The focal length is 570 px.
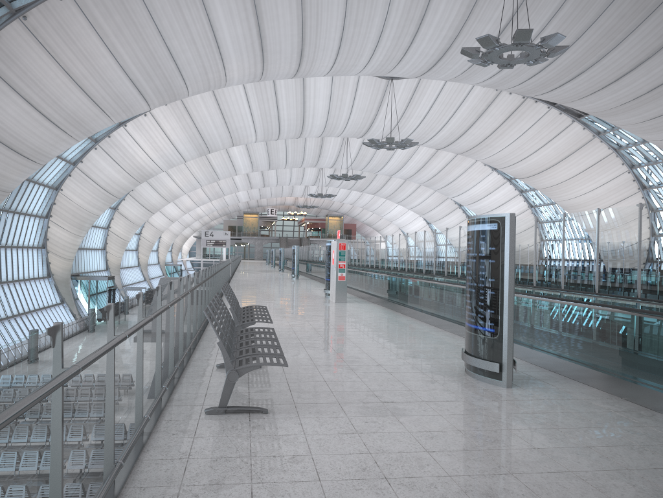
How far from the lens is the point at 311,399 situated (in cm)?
551

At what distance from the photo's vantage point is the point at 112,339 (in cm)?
338

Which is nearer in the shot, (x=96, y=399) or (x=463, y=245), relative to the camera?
(x=96, y=399)

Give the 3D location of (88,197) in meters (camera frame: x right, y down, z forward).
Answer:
(-18.47, -3.91, 43.62)

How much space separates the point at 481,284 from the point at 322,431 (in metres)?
2.87

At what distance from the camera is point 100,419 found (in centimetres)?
325

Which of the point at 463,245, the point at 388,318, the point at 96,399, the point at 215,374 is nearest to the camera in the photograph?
the point at 96,399

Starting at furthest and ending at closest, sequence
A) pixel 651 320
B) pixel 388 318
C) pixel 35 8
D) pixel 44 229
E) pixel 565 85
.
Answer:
pixel 44 229
pixel 565 85
pixel 35 8
pixel 388 318
pixel 651 320

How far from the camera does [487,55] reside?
2220cm

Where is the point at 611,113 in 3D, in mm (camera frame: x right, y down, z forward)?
(17021, -8206, 34901)

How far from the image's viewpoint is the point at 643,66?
96.3ft

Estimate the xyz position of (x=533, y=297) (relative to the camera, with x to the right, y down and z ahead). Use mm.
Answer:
(2746, 655, 7793)

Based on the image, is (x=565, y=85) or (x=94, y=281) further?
(x=94, y=281)

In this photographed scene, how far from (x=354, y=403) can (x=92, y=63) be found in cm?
2390

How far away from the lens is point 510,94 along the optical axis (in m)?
43.0

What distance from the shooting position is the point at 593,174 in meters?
48.1

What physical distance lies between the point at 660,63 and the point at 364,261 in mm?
18238

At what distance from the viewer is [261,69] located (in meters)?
30.0

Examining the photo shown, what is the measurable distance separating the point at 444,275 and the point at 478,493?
11.8 m

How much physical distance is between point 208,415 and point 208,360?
252cm

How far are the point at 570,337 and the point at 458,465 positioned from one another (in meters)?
3.74

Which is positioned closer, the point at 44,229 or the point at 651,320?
the point at 651,320

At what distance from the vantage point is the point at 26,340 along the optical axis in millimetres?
2117
